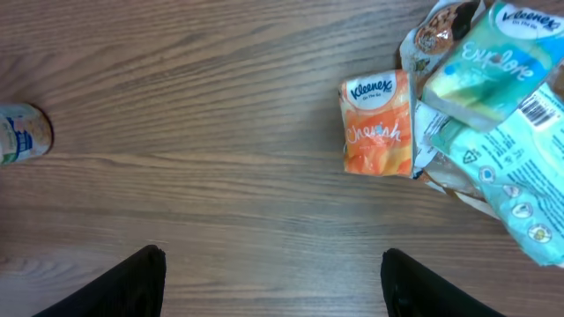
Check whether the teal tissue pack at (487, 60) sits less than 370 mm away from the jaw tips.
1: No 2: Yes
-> 2
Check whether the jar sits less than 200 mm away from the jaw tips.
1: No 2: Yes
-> 1
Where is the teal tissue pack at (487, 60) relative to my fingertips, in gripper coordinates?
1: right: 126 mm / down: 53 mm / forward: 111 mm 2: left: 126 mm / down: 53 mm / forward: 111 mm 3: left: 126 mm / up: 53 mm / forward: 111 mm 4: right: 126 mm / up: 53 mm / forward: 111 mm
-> 4
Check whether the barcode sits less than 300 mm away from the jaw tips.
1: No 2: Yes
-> 2
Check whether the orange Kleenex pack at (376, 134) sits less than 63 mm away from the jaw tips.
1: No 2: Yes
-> 1
